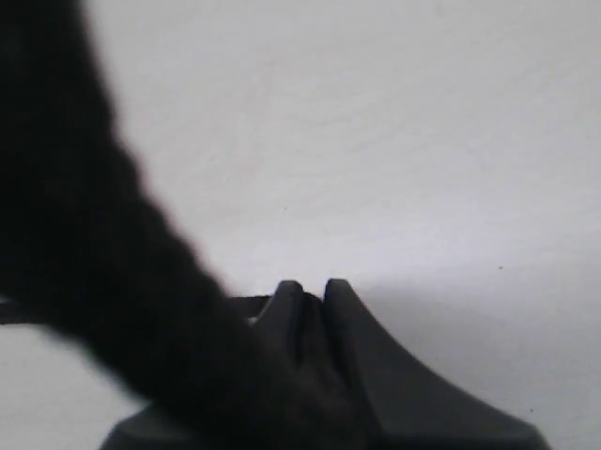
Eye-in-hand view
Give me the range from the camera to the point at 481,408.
Roughly 0.062 metres

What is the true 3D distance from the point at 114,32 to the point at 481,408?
Roughly 0.198 metres

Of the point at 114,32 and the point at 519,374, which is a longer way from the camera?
The point at 114,32

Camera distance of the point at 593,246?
Roughly 0.141 metres

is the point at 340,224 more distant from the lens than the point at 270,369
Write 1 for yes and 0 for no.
1

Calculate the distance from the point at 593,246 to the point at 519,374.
Roughly 0.045 metres

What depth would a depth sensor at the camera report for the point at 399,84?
Roughly 0.166 metres

